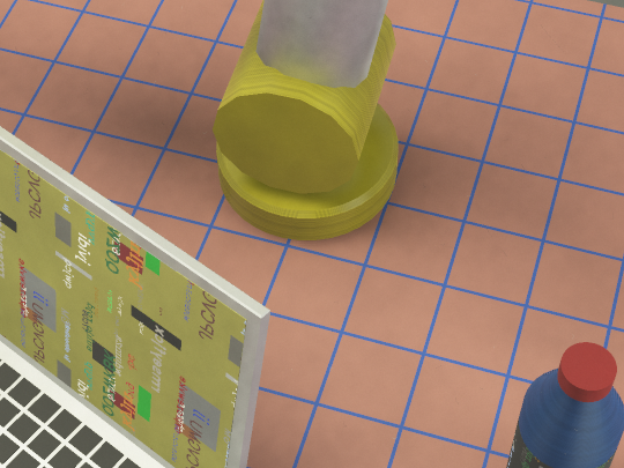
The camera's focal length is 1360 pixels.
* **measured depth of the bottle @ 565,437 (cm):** 75
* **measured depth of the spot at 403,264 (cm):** 98
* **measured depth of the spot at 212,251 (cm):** 98
